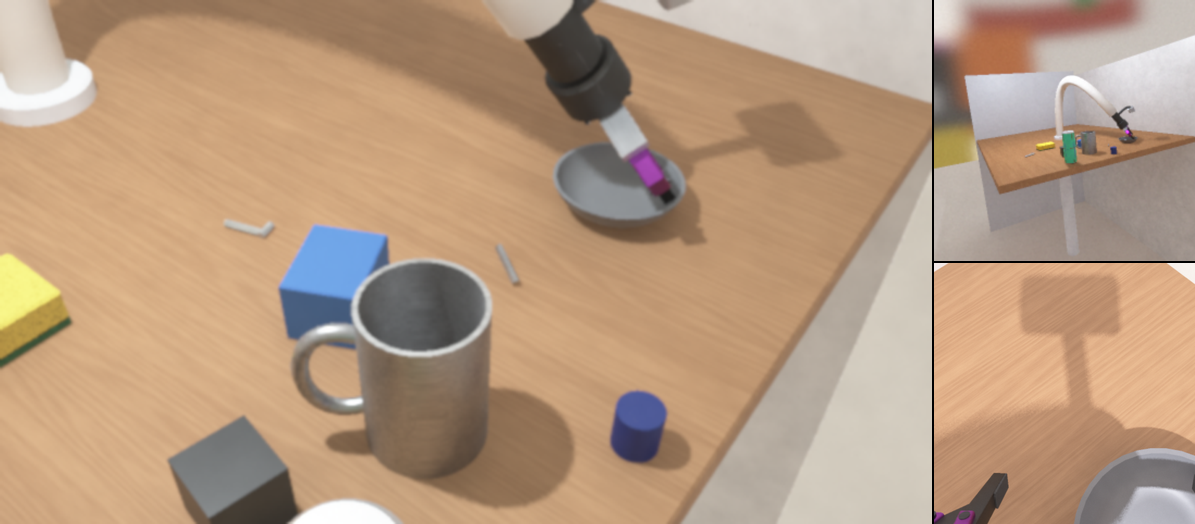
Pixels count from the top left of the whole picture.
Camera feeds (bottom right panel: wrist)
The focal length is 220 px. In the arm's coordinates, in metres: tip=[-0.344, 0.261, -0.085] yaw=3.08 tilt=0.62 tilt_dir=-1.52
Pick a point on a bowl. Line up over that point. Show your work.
Bowl: at (1151, 506)
Where the gripper would land if lowered straight down: (1099, 480)
Offset right in the picture ≈ 0.033 m
Offset up in the picture ≈ -0.015 m
Picture right, in the arm's axes = (cos(yaw), sin(yaw)) = (cos(3.08), sin(3.08)) = (-0.998, 0.062)
Picture up, in the arm's axes = (-sin(yaw), cos(yaw)) = (-0.062, -0.998)
Move = offset right · picture right + offset up · picture up = 0.033 · (-0.998, 0.062) + (-0.015) · (-0.062, -0.998) = (-0.032, 0.017) m
Goal = tip + move = (-0.344, 0.261) + (-0.032, 0.017) = (-0.376, 0.278) m
Length of the move = √((-0.032)² + 0.017²) = 0.036 m
Lined up to begin with (within 0.02 m)? 0.036 ≥ 0.02, so no
